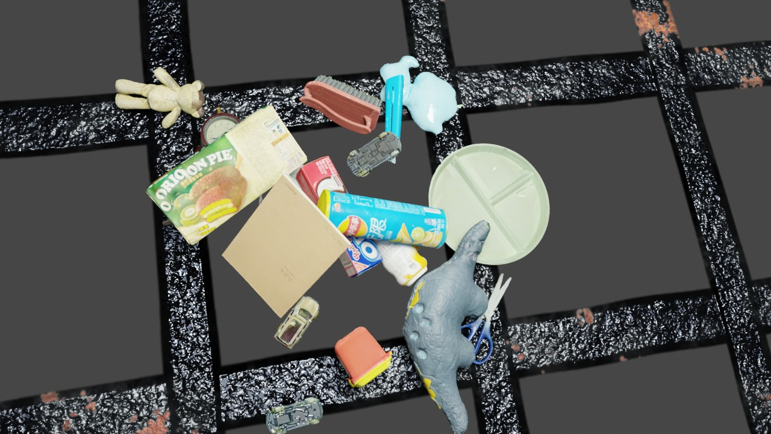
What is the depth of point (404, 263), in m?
0.93
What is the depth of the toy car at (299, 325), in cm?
92.4
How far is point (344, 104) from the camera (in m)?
0.97
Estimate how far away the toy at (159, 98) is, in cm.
97.2
